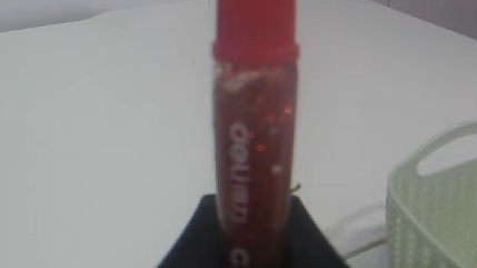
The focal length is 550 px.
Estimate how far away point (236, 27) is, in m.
0.080
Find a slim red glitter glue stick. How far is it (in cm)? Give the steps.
Position in the image: (256, 51)
Edges: (215, 107), (295, 107)
Apparent span = 295 - 215 = 80 px
Actual span ≈ 1.2 cm
Distance = focal length · actual span / apparent span = 550 · 1.2 / 80 = 8.2 cm
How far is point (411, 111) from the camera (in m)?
0.545
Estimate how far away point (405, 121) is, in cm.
52.7
